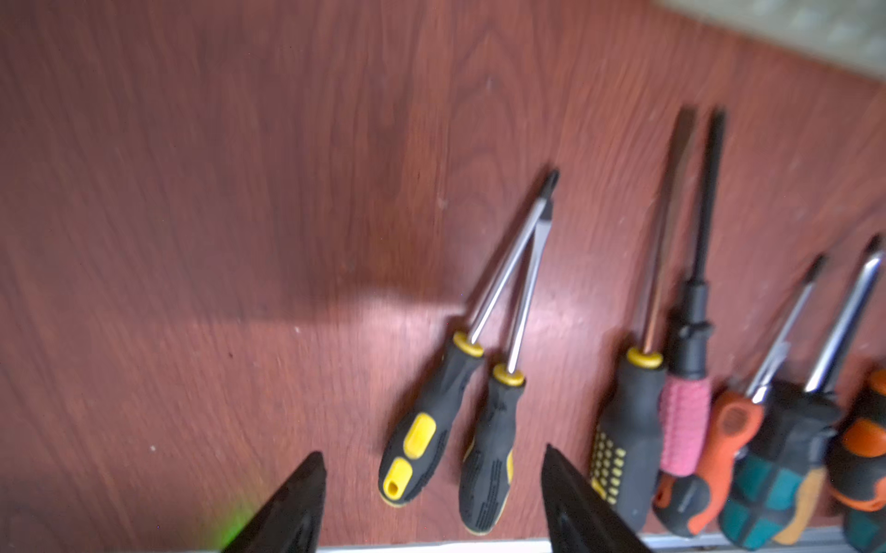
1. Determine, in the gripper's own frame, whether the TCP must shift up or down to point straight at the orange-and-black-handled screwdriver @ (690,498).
down
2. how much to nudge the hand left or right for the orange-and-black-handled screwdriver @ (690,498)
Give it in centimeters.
right by 13.8 centimeters
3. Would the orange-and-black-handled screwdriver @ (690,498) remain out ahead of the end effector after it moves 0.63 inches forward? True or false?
true
